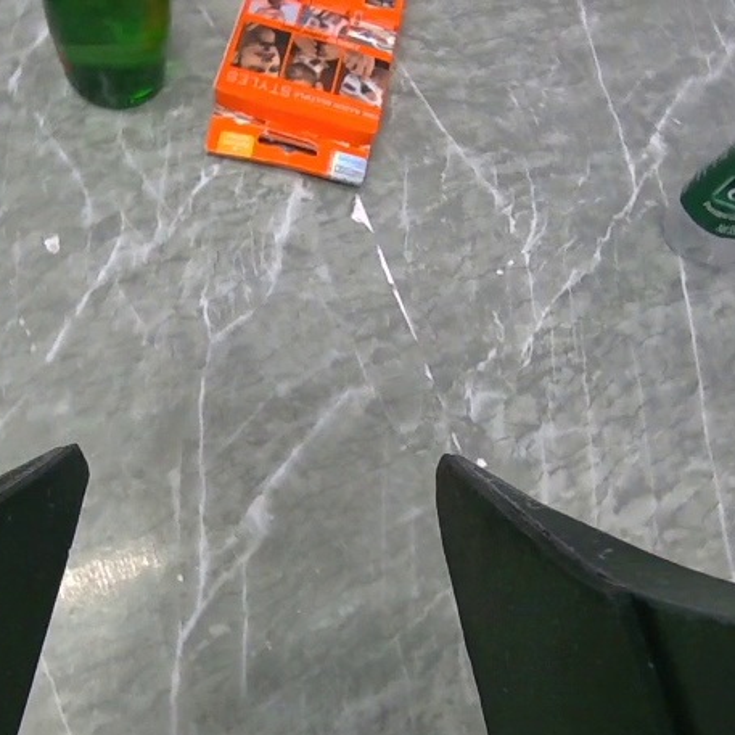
Since the stubby translucent plastic bottle at pixel (732, 209) won't move, the orange snack box at pixel (304, 76) must go to the right in the image to meet it.
The vertical direction in the picture that takes the stubby translucent plastic bottle at pixel (732, 209) to the orange snack box at pixel (304, 76) is up.
To place the orange snack box at pixel (304, 76) at the stubby grey-green bottle at pixel (111, 41), the robot would have to move it horizontally to the left in the image.
